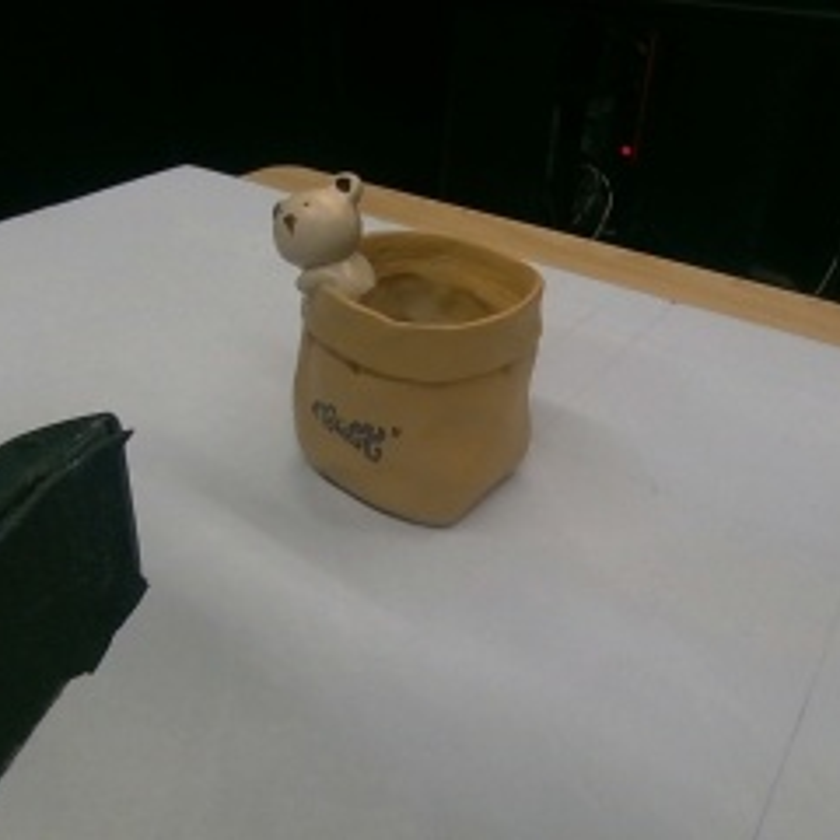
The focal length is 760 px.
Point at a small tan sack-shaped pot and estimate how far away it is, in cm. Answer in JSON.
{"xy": [414, 351], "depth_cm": 21.9}
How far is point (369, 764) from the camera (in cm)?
18.9
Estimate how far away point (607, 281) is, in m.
0.425
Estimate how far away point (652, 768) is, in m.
0.190
